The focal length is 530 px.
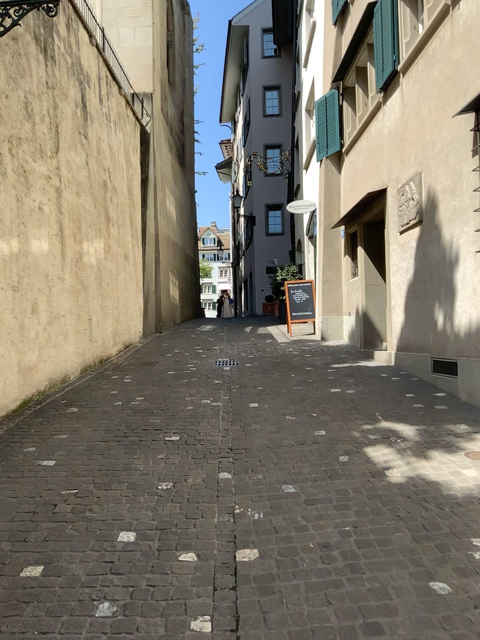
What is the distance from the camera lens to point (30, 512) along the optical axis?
315 centimetres

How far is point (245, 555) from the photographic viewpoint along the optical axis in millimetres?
2705

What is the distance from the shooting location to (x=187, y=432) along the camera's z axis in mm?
4629

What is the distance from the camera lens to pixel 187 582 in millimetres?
2490

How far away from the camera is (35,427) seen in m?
4.79

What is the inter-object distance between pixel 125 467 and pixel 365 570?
1.94 meters

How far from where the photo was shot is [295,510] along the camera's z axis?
10.4 ft

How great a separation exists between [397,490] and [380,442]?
89cm

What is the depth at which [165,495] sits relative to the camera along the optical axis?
340cm

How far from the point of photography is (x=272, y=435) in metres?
4.53

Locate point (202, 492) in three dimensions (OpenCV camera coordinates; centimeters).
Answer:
(-25, 112, 344)

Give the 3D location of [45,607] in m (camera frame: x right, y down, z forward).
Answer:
(-0.84, 1.24, 2.29)

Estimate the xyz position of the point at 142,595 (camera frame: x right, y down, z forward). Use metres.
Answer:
(-0.44, 1.24, 2.39)

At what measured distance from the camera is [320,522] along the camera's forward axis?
9.83ft

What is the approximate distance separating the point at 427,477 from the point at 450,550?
3.01ft
